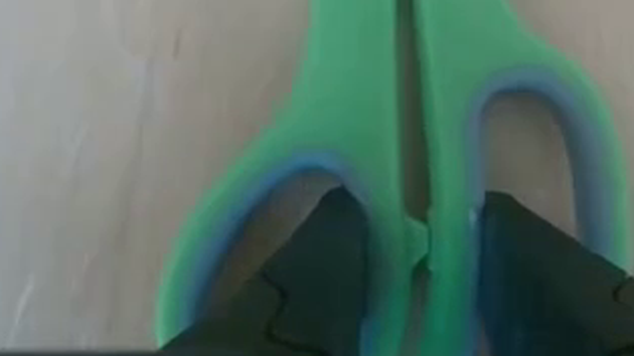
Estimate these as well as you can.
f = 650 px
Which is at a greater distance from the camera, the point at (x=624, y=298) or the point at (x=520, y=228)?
point at (x=520, y=228)
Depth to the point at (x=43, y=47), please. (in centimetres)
10.8
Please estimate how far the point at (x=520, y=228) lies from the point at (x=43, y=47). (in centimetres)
8.0
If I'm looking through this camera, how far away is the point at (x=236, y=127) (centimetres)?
10.3
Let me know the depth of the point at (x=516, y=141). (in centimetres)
10.4
